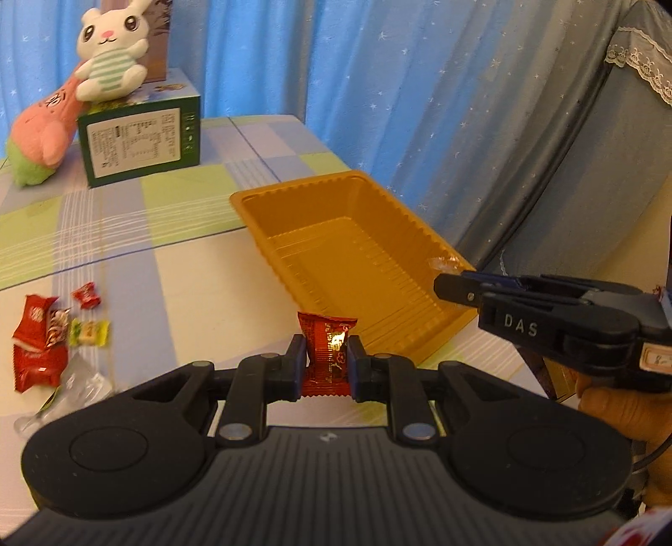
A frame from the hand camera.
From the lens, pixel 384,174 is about 1034 mm away.
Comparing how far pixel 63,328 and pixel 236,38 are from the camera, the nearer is pixel 63,328.
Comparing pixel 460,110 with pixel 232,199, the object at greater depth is pixel 460,110.
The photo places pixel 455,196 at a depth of 1099 mm.
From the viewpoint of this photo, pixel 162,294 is 308 mm away.
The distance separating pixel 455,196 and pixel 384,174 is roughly 300 mm.
